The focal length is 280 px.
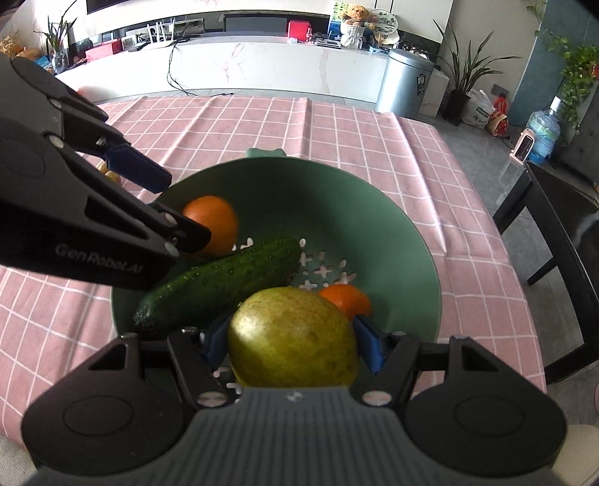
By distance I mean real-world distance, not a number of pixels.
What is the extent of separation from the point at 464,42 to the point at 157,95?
203.0 cm

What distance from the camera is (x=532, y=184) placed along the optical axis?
0.41 m

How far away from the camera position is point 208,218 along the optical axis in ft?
0.59

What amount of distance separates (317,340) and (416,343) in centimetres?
3.8

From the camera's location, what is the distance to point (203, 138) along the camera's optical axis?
0.37 m

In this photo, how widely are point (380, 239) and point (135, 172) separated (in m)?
0.18

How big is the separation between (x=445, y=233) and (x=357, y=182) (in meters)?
0.16

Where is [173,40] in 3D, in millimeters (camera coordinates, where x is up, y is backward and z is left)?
(1357, -1290, 777)

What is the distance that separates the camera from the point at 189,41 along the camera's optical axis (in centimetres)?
128.3

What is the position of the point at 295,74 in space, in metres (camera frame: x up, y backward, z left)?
(1.034, -1.401, -0.004)

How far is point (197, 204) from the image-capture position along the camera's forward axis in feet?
0.62

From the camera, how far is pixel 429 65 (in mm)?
1087

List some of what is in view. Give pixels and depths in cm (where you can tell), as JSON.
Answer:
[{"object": "small orange", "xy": [346, 297], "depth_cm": 19.2}, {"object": "yellow-green pear", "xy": [292, 337], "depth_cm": 10.4}, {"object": "green colander", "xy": [335, 172], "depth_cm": 21.4}, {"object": "cucumber", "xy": [221, 280], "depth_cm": 17.1}, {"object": "black chair", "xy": [543, 224]}]

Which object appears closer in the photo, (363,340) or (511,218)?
(363,340)

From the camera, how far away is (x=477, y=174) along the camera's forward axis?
121.2 centimetres

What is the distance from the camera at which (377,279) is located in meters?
0.22

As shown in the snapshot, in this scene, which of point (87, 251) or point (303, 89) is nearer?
point (87, 251)

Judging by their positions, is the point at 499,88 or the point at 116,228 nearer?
the point at 116,228
